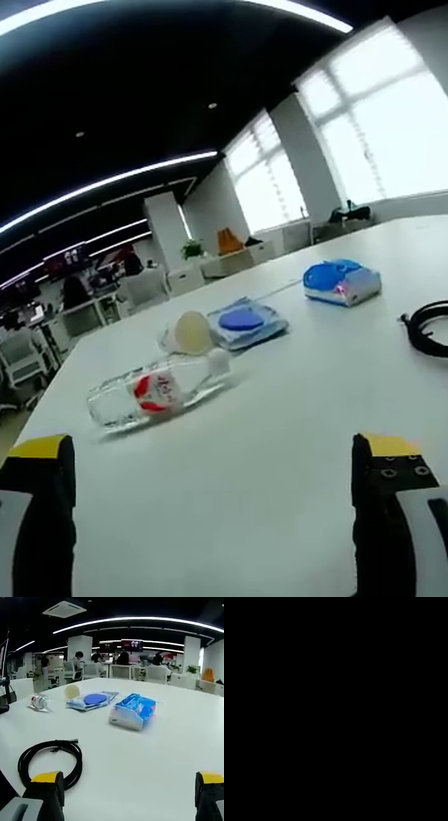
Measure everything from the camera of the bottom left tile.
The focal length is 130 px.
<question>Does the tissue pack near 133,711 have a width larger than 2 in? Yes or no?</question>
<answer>Yes.</answer>
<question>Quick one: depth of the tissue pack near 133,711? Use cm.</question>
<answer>32.8 cm, roughly.</answer>
